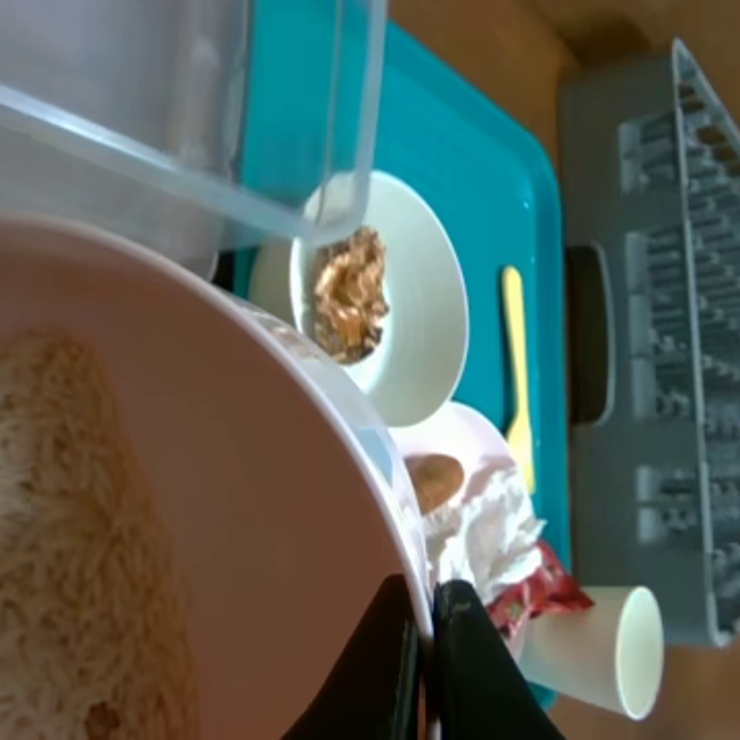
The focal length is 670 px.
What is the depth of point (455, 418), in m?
0.381
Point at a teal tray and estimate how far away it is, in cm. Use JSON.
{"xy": [455, 146], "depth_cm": 44.0}
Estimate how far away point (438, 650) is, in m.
0.075
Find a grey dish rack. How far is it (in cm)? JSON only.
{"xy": [693, 453], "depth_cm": 49.7}
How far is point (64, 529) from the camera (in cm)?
12.4
